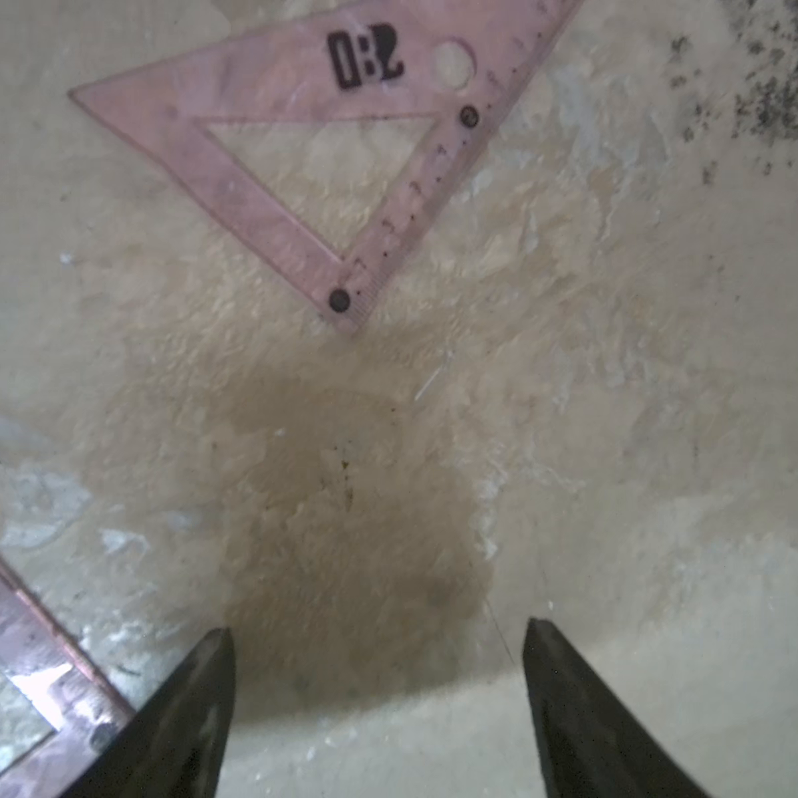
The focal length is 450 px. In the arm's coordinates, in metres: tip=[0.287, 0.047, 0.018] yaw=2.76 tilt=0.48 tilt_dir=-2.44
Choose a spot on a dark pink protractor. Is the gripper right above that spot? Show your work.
Dark pink protractor: at (348, 62)
Where the gripper would land: (369, 624)
Gap right in the picture ≈ -0.006 m
Gap up in the picture ≈ 0.118 m
Picture right, in the arm's axes = (cos(yaw), sin(yaw)) = (cos(2.76), sin(2.76)) = (-0.928, 0.372)
Picture up, in the arm's axes = (-sin(yaw), cos(yaw)) = (-0.372, -0.928)
Move = gap right · picture right + gap up · picture up = -0.006 · (-0.928, 0.372) + 0.118 · (-0.372, -0.928) = (-0.038, -0.112) m
New position = tip + move = (0.287, 0.047) + (-0.038, -0.112) = (0.249, -0.065) m
Length of the move = √((-0.038)² + (-0.112)²) = 0.118 m
Lined up (within 0.02 m)? 0.118 ≥ 0.02, so no
